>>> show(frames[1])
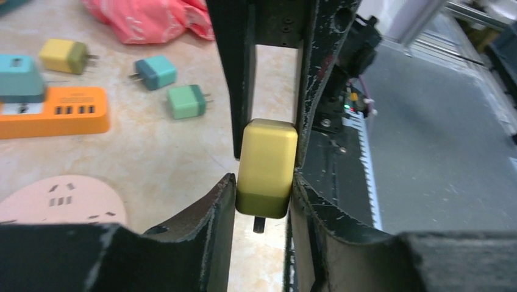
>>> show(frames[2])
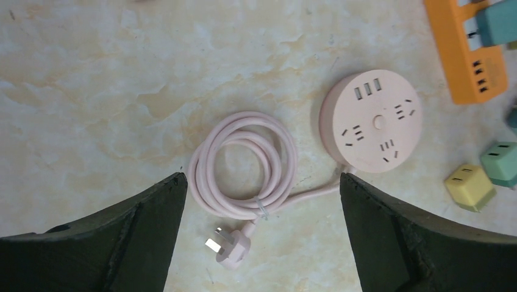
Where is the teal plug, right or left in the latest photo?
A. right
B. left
A. right

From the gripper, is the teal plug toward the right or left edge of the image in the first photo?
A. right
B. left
B. left

